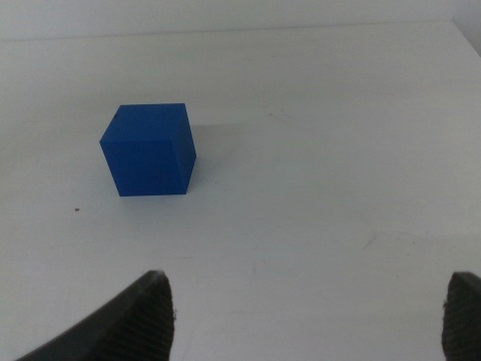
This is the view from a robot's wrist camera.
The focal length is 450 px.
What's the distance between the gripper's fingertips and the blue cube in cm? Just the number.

23.0

